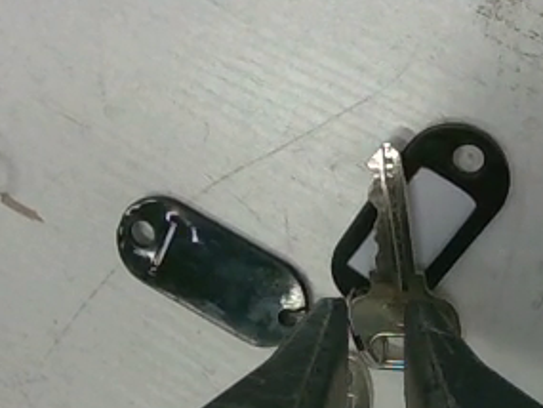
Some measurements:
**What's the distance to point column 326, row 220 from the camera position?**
6.4 inches

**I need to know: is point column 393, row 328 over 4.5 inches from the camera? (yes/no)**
yes

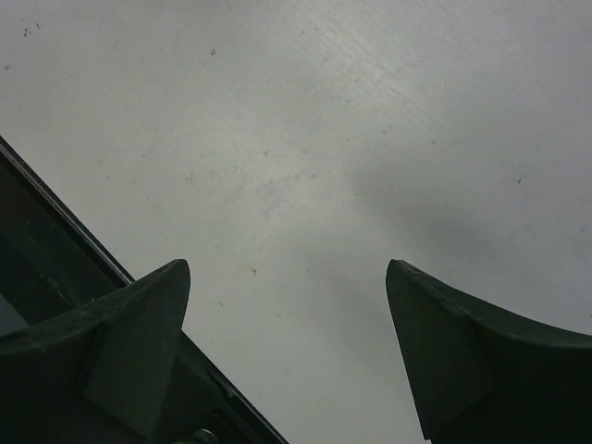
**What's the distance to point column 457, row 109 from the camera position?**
10.2 inches

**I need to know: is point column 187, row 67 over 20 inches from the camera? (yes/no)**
no

